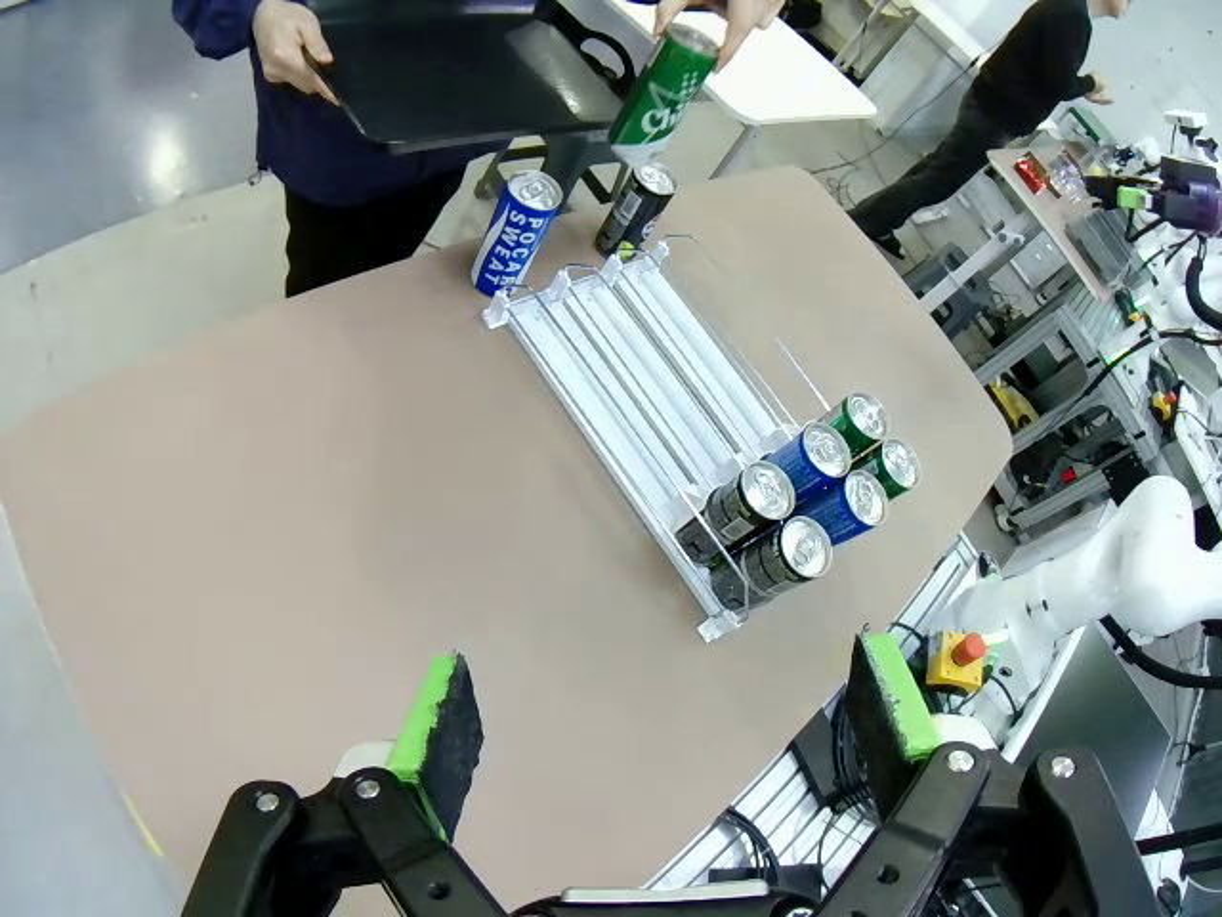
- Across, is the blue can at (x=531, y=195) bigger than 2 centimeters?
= Yes.
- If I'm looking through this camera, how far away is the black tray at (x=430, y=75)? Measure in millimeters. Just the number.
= 587
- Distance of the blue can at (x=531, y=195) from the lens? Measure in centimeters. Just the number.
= 57.9
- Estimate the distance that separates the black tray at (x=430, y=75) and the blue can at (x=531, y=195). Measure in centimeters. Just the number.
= 17.8
